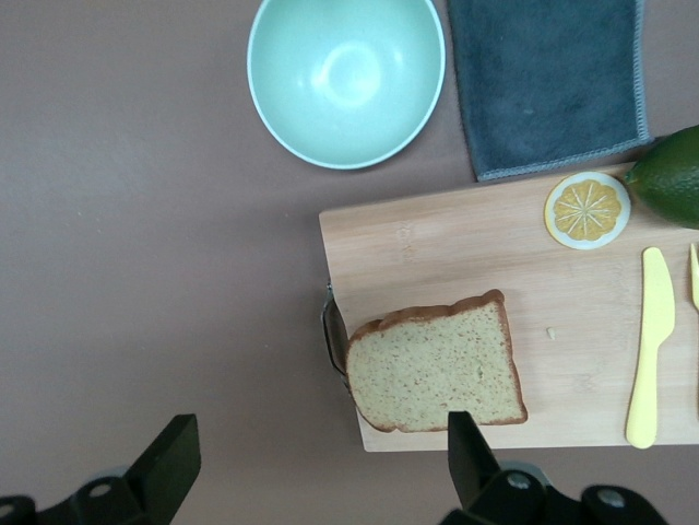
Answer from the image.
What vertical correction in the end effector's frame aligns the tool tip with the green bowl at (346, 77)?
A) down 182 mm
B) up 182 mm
B

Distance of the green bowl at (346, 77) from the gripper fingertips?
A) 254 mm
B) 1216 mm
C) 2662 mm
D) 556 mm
A

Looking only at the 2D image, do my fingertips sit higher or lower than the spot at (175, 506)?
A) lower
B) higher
B

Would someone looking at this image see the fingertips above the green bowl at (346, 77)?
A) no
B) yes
A

